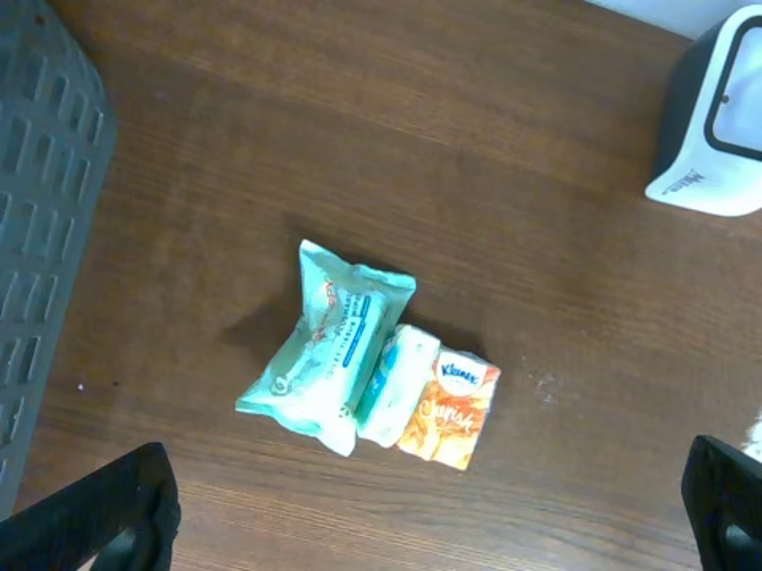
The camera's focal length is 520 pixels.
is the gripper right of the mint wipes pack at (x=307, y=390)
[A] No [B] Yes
[B]
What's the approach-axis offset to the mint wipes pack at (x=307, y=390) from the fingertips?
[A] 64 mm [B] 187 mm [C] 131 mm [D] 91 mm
[B]
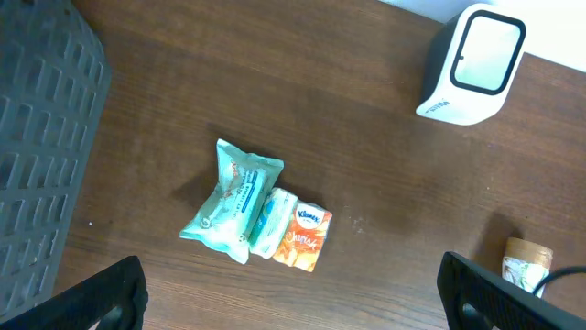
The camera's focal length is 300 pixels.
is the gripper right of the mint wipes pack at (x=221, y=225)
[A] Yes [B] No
[A]
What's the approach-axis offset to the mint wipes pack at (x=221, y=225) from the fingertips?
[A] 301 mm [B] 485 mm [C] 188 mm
[C]
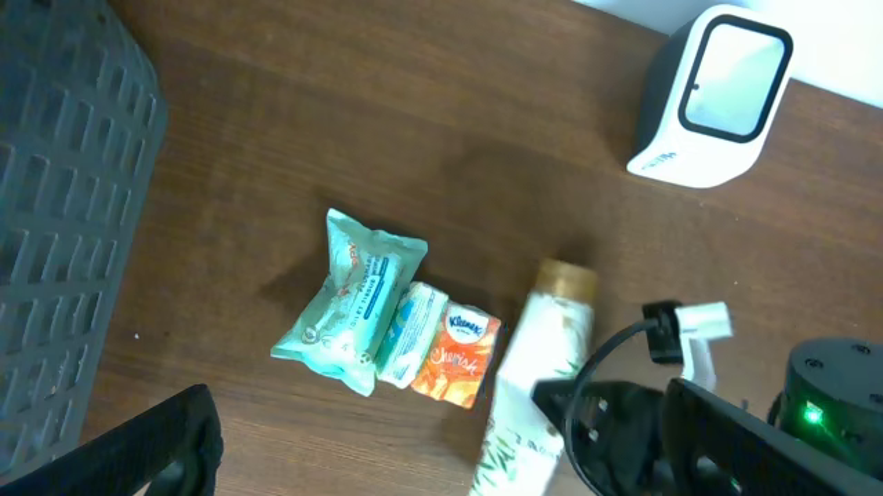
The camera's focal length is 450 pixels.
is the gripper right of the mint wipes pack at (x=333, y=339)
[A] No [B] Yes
[B]
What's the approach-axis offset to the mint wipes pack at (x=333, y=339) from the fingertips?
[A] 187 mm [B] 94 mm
[A]
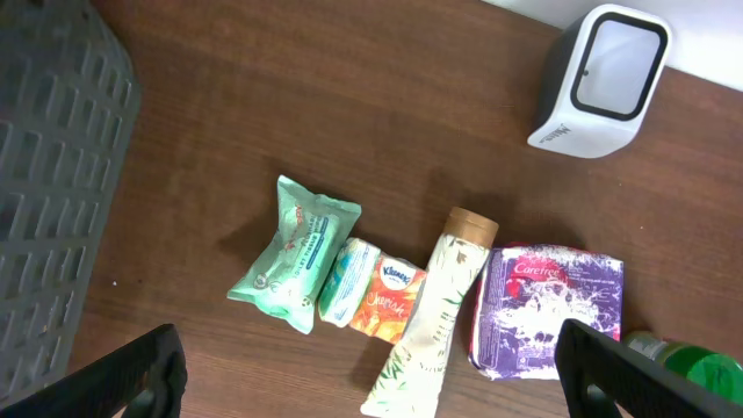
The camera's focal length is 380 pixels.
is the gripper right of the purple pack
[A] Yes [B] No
[B]
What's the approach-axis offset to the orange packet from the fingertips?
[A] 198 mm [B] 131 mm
[A]
